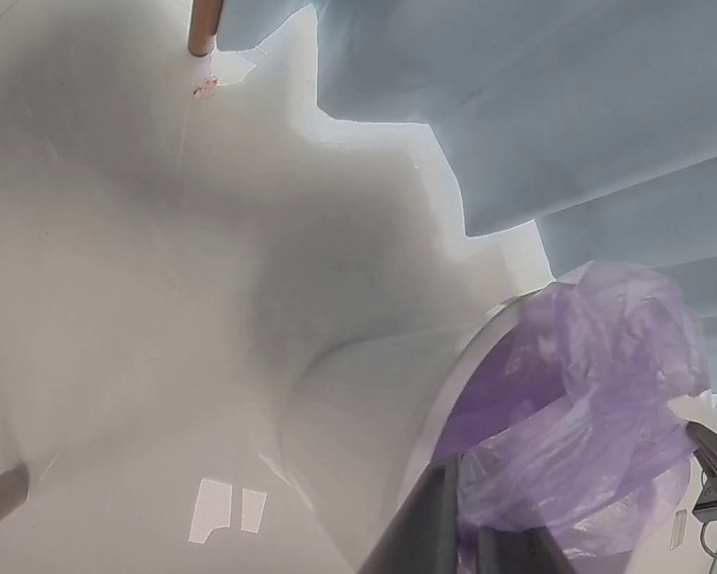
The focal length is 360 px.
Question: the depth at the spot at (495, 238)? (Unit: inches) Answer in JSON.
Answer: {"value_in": 19.2}

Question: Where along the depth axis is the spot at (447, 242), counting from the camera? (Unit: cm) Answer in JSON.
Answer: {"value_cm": 44.2}

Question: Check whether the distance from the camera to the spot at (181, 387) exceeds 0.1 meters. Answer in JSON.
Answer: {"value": true}

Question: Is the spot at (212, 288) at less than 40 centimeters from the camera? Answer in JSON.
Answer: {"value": true}

